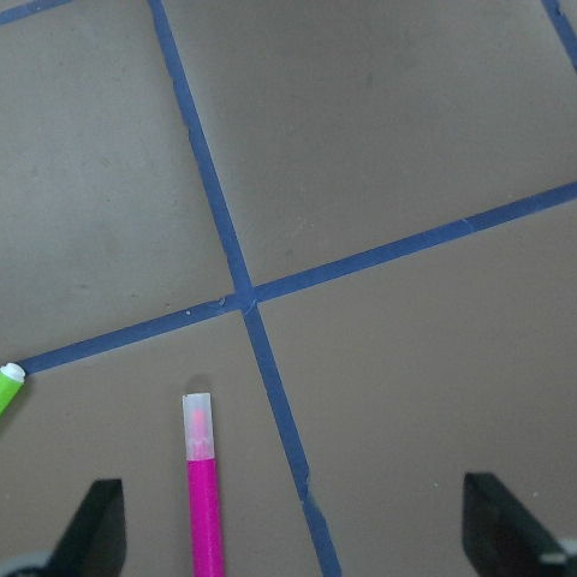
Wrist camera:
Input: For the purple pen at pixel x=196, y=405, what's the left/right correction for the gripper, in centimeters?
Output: For the purple pen at pixel x=196, y=405: 4.2cm left.
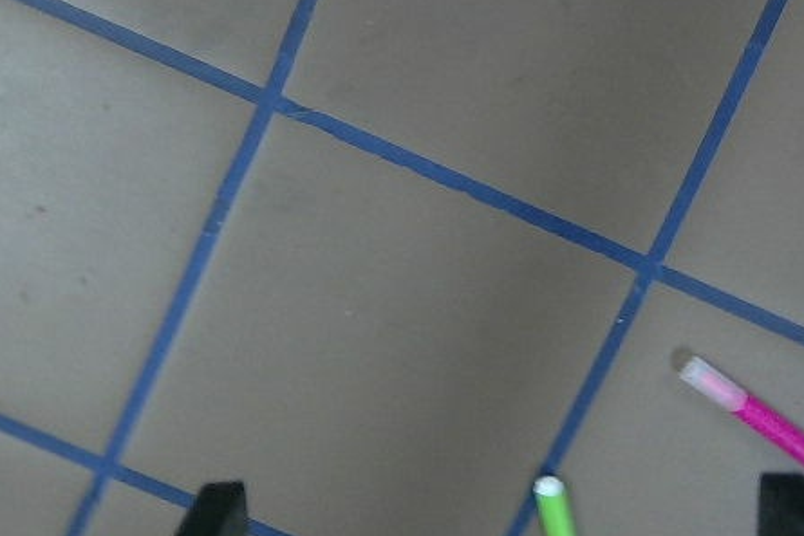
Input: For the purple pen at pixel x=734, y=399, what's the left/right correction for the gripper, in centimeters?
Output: For the purple pen at pixel x=734, y=399: 15.8cm right.
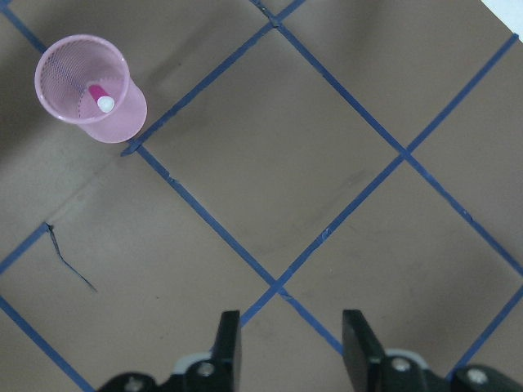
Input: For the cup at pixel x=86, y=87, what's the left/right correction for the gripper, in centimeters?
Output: For the cup at pixel x=86, y=87: 22.2cm left.
